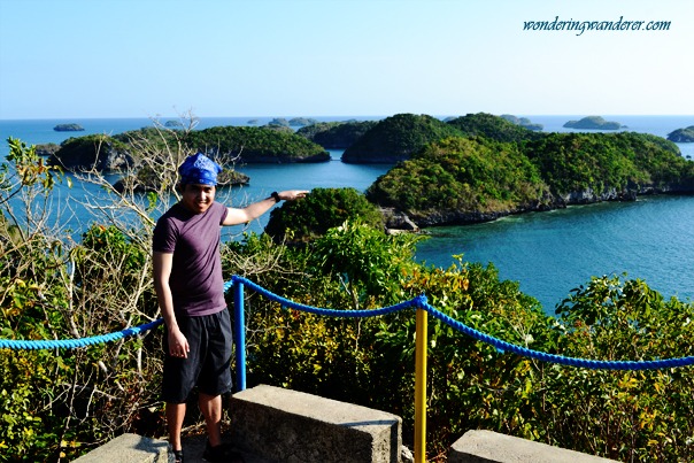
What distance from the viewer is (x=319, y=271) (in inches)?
237

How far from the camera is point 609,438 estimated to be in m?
4.36

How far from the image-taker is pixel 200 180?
143 inches

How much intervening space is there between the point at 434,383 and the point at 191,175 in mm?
2292

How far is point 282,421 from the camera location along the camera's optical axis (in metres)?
4.04

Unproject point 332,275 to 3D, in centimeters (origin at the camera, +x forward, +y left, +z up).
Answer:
(597, 13, -39)

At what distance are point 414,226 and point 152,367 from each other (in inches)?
2350

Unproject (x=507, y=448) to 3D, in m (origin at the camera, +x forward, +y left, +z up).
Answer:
(3.46, -0.82, -1.11)

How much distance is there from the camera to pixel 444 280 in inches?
212

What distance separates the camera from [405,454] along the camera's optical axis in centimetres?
433

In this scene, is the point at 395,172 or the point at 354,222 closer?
the point at 354,222

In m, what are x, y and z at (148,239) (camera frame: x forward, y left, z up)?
(5.91, 1.74, -0.07)

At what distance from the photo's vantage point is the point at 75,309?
16.4 ft

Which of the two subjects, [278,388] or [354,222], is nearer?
[278,388]

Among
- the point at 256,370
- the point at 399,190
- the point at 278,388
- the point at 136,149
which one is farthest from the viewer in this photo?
the point at 399,190

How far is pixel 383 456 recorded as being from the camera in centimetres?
378

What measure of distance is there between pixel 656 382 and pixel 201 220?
3072mm

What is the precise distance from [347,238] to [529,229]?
206 ft

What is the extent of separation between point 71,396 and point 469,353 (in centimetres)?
268

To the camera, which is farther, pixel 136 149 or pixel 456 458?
pixel 136 149

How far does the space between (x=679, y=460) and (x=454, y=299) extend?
5.95 ft

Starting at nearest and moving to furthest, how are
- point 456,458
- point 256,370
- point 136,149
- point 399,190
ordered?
point 456,458 < point 256,370 < point 136,149 < point 399,190

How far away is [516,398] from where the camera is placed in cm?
431
